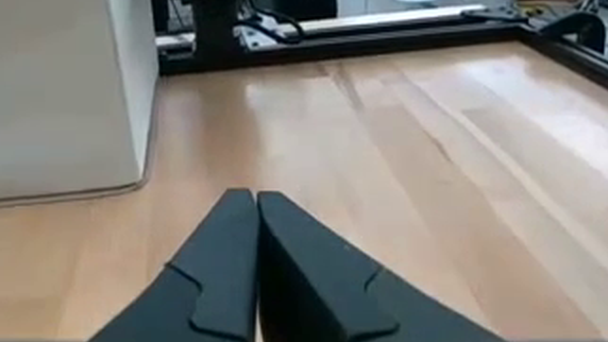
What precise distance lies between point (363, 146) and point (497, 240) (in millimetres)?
159

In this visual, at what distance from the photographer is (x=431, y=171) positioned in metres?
0.498

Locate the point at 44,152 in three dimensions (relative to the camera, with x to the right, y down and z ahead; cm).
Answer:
(-19.9, -1.4, 44.9)

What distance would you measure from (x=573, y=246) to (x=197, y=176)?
265 mm

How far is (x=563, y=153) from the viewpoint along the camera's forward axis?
0.520m

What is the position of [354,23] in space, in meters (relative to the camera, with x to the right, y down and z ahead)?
(0.068, -0.208, 0.880)

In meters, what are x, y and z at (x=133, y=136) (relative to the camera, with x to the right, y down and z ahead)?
(-0.131, -0.026, 0.459)

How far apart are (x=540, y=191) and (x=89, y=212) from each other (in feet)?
1.067

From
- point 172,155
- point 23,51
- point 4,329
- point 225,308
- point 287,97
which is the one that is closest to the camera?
point 225,308

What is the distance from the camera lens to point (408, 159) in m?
0.516

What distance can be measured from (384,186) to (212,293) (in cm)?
41.5

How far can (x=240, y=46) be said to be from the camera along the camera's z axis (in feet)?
2.449

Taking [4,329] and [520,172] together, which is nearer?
[4,329]

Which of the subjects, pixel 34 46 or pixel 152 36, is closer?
pixel 34 46

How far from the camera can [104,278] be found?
0.379 metres

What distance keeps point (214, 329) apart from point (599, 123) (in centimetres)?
57.0

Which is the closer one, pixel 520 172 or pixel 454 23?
pixel 520 172

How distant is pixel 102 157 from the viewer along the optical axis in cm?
46.1

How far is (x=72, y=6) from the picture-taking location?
0.404m

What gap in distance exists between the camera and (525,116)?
0.586 meters

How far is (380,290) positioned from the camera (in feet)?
0.241

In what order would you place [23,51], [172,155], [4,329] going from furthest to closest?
[172,155] > [23,51] > [4,329]

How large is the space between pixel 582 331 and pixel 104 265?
0.271 m
